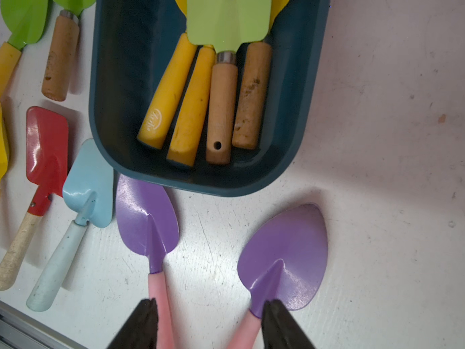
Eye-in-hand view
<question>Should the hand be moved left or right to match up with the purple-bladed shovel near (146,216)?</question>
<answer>Left.</answer>
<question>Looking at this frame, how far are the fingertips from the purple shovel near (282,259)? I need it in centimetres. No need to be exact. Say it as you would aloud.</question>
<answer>Thirteen centimetres.</answer>
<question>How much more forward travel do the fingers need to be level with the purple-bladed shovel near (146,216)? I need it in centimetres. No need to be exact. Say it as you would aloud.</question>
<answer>Fourteen centimetres.</answer>
